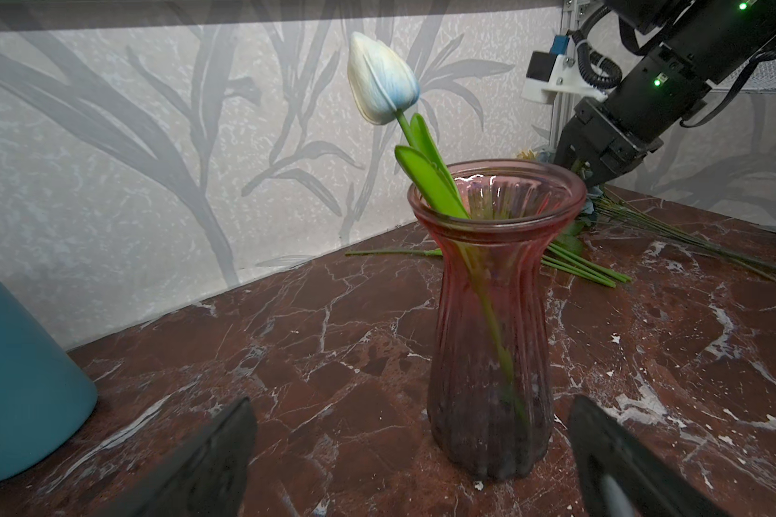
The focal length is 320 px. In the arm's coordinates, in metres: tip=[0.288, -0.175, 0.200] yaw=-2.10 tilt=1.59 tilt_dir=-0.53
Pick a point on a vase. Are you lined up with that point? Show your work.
Vase: pixel (489, 409)
Going straight down, the gripper lands: below the image
Offset right in the image: about 0.042 m
Offset up in the image: about 0.083 m
Image right, in the arm's axes = (cos(yaw), sin(yaw)) = (cos(-2.10), sin(-2.10)) = (-0.505, -0.863)
Image up, in the arm's axes = (-sin(yaw), cos(yaw)) = (0.863, -0.505)
Move = offset right * image right + offset up * image up = 0.042 * (-0.505, -0.863) + 0.083 * (0.863, -0.505) = (0.050, -0.078) m
New position = tip + move = (0.288, -0.175) + (0.050, -0.078) = (0.338, -0.253) m
Distance to move = sqrt(0.050^2 + (-0.078)^2) = 0.093 m
Lined up (within 0.02 m)? 0.093 >= 0.02, so no
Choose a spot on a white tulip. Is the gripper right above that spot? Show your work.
White tulip: pixel (380, 75)
Going straight down, the gripper lands: below the image
Offset right in the image: about -0.007 m
Offset up in the image: about 0.114 m
Image right, in the arm's axes = (cos(yaw), sin(yaw)) = (cos(-2.10), sin(-2.10)) = (-0.505, -0.863)
Image up, in the arm's axes = (-sin(yaw), cos(yaw)) = (0.863, -0.505)
Move = offset right * image right + offset up * image up = -0.007 * (-0.505, -0.863) + 0.114 * (0.863, -0.505) = (0.102, -0.052) m
New position = tip + move = (0.288, -0.175) + (0.102, -0.052) = (0.390, -0.227) m
Distance to move = sqrt(0.102^2 + (-0.052)^2) = 0.114 m
Lined up (within 0.02 m)? 0.114 >= 0.02, so no
